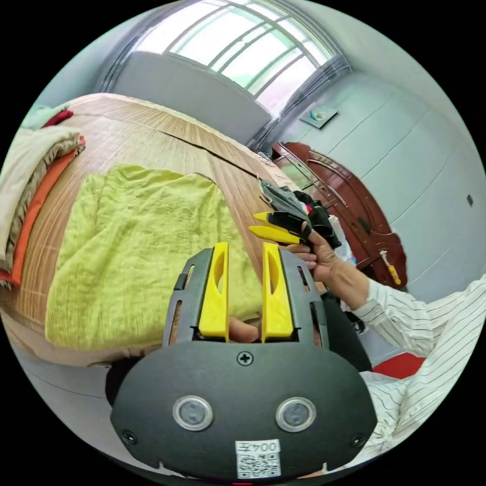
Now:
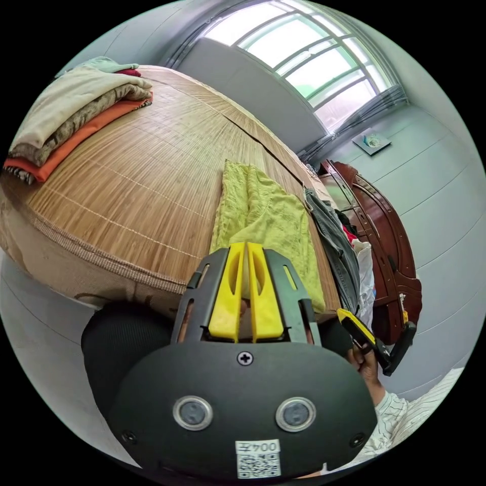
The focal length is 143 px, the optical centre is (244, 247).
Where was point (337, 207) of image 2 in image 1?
[297, 187]
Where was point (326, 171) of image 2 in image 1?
[279, 154]
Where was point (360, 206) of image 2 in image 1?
[320, 180]
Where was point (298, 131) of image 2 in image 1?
[243, 121]
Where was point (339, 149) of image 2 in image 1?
[288, 129]
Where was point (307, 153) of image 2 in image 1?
[256, 141]
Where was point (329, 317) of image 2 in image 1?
hidden
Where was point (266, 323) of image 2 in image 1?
moved
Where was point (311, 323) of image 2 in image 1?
on the gripper
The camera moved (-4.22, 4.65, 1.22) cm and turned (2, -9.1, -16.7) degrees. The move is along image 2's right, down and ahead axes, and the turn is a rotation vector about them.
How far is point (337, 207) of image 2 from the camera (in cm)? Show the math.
In image 1: (297, 187)
Lens distortion: too large to triangulate
Estimated depth ≈ 148.3 cm
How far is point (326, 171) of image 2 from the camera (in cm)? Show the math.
In image 1: (279, 154)
Lens distortion: too large to triangulate
Estimated depth ≈ 191.9 cm
